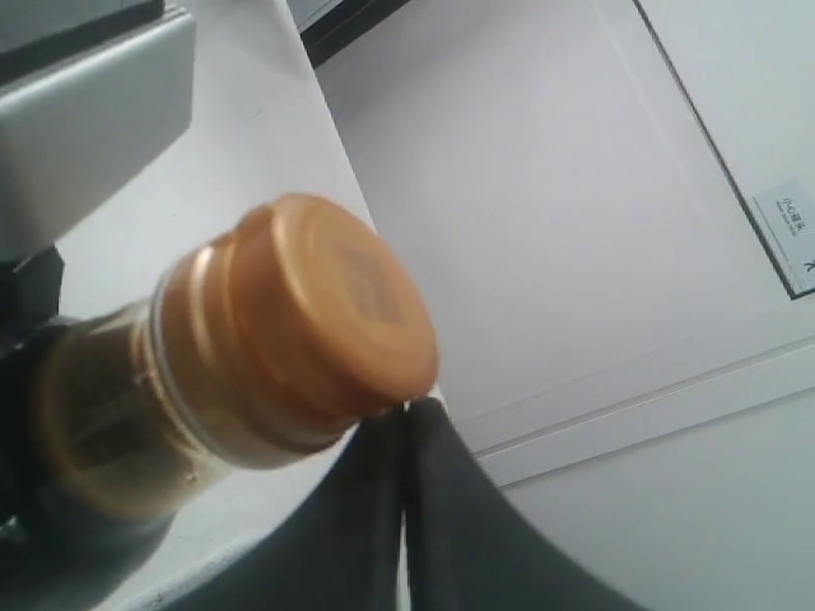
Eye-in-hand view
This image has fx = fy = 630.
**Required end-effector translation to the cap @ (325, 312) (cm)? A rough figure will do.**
left 1 cm, up 3 cm, back 2 cm

